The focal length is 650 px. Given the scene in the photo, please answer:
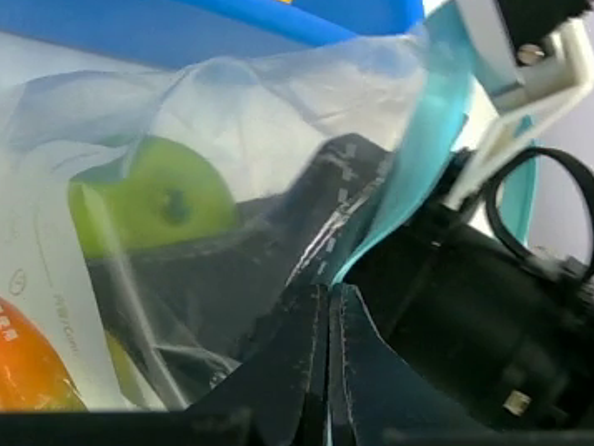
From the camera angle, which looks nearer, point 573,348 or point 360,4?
point 573,348

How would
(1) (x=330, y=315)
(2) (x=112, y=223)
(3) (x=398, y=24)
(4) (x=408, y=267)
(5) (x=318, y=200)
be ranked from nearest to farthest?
(1) (x=330, y=315) → (5) (x=318, y=200) → (4) (x=408, y=267) → (2) (x=112, y=223) → (3) (x=398, y=24)

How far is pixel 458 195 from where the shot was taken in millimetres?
188

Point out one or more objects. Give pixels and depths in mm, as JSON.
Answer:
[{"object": "teal zipper strip", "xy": [425, 137], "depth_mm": 167}]

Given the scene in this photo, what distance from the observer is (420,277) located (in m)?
0.185

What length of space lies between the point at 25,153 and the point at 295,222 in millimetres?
194

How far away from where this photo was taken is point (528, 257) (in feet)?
0.657

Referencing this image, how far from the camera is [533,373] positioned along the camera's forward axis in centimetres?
18.2

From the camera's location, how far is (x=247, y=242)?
6.95 inches

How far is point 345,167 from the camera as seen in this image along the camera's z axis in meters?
0.162

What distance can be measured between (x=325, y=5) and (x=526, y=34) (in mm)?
282

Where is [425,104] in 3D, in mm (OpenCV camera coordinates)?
(34, -31, 170)

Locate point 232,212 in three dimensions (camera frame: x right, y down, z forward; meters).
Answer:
(-0.019, -0.003, 0.192)

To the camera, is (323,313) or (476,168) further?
(476,168)

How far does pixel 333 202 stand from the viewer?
0.160 meters

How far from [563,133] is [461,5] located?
2.152 ft

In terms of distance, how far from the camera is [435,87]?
173 millimetres
